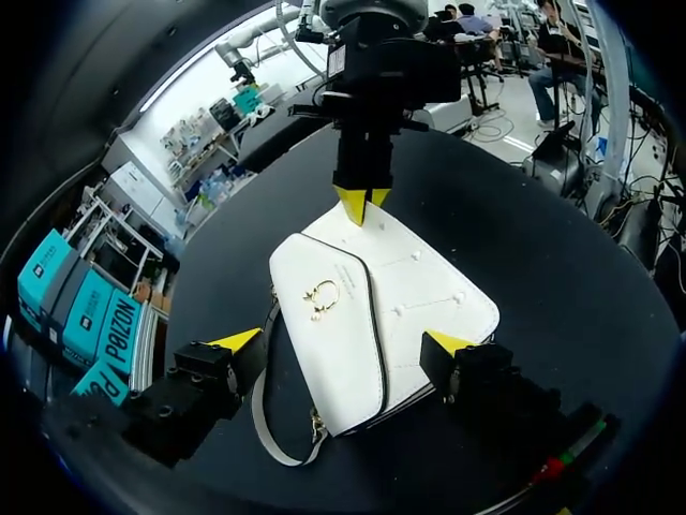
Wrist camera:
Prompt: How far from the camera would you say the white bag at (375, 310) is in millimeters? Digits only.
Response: 150

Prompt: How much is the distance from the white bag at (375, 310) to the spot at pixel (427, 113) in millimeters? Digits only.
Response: 1741

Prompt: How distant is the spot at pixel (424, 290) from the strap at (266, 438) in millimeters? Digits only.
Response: 214

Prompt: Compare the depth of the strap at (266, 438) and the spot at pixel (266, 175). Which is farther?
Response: spot at pixel (266, 175)

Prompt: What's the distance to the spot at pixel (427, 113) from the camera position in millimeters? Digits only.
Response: 1361

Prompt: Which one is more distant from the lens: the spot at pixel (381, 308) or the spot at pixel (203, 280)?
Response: spot at pixel (203, 280)

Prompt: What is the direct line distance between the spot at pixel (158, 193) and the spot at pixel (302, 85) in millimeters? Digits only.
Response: 3686

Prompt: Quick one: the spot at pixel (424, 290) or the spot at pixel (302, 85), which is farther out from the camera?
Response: spot at pixel (302, 85)

